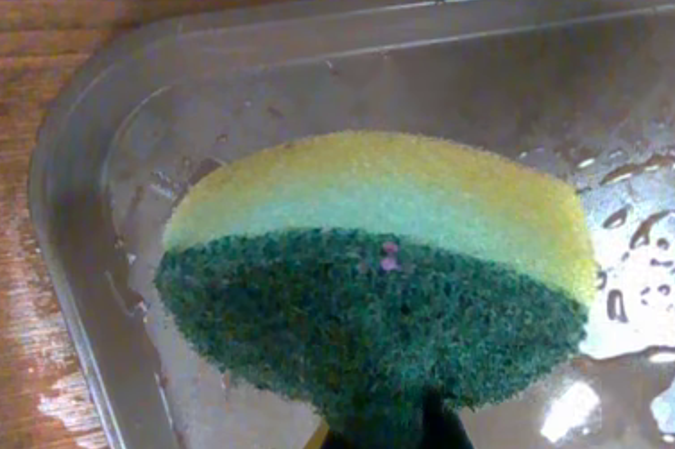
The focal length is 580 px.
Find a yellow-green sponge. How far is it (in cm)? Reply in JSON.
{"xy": [385, 281], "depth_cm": 6.7}
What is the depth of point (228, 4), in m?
0.156
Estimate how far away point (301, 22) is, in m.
0.156
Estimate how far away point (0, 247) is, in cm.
16.1
